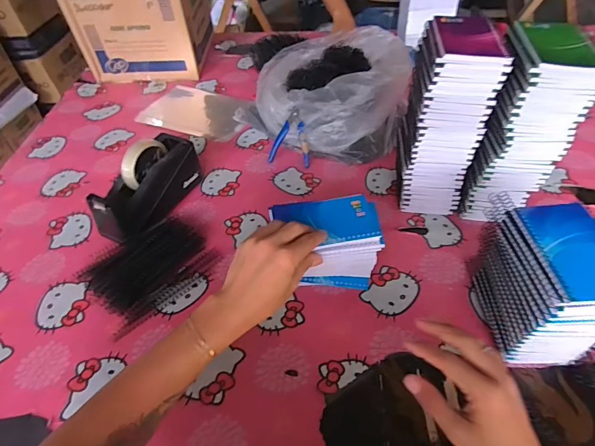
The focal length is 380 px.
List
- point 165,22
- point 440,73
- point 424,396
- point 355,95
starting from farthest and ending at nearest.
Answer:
point 165,22 → point 355,95 → point 440,73 → point 424,396

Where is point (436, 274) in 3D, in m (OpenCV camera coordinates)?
(0.215, 0.079, 0.584)

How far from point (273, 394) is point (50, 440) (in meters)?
0.237

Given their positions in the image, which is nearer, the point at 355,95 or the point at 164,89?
the point at 355,95

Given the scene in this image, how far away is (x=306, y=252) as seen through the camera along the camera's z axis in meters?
0.417

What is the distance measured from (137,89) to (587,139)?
3.616 feet

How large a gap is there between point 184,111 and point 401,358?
0.793 metres

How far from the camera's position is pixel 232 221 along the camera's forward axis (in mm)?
674

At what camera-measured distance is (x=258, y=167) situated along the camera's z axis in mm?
779

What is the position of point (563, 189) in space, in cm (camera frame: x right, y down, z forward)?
(49.7, -6.2, 70.6)

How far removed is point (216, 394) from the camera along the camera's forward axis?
473 mm

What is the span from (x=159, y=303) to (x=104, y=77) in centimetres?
80.6

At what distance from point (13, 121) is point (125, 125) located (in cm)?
173.2

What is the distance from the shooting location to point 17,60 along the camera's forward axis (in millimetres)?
2191

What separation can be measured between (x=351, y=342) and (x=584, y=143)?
67.9 cm

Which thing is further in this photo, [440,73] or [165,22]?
[165,22]

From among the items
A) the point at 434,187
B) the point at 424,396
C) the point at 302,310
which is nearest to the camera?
the point at 424,396

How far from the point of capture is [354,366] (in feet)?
1.613

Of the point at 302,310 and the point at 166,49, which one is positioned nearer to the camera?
the point at 302,310

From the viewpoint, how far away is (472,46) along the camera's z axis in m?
0.491

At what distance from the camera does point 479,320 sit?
0.530 m

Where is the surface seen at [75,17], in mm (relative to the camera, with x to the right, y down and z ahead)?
(-559, -518, 954)

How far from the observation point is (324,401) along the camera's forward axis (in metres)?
0.463
